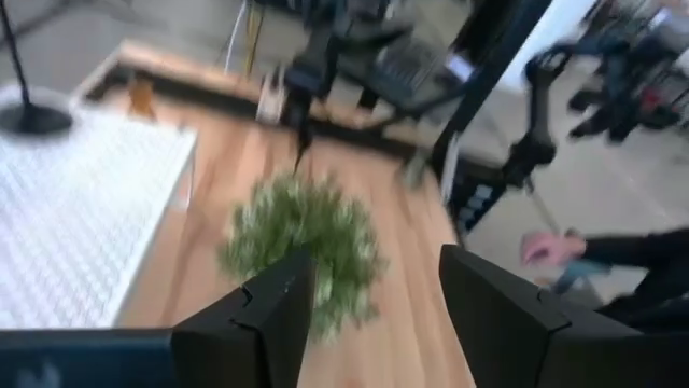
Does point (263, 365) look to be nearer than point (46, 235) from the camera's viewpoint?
Yes

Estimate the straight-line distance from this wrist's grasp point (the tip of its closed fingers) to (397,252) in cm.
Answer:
54.5

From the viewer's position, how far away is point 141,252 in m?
0.34

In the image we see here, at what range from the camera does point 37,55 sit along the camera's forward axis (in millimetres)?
1873

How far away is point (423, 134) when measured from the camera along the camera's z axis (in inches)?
37.86

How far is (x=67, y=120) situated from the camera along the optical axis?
40.7cm

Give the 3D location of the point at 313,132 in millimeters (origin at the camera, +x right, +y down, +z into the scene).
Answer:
(-78, -151, 810)

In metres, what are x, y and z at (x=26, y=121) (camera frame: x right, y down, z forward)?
(-0.352, -0.083, 0.378)

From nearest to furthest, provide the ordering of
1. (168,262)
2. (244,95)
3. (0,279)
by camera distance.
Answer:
(0,279) < (168,262) < (244,95)

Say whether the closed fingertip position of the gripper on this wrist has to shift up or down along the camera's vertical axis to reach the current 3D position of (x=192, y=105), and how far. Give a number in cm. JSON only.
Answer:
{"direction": "up", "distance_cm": 21.1}

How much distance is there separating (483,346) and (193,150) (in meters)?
0.46

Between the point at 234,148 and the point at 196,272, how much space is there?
28.1 cm

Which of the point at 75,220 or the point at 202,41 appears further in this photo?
the point at 202,41

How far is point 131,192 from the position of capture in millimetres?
375

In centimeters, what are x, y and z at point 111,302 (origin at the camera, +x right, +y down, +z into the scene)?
(-20.2, 9.0, 29.6)

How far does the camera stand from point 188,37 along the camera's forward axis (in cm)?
251.5

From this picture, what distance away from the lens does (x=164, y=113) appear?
2.224 feet

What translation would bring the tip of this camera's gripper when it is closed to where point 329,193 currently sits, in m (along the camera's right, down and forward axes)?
(-0.031, -0.023, 0.305)

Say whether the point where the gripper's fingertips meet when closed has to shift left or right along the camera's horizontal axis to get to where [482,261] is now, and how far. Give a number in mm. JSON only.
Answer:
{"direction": "right", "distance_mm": 25}

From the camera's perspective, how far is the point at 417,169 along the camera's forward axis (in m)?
0.85

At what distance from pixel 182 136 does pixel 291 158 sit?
27.7 cm

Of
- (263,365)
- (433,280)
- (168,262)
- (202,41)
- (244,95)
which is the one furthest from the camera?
(202,41)

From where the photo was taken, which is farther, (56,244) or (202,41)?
(202,41)

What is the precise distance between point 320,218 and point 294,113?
14.10 inches

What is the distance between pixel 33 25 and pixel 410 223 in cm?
260.2

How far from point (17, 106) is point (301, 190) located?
33.0 centimetres

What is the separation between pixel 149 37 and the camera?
2.33 meters
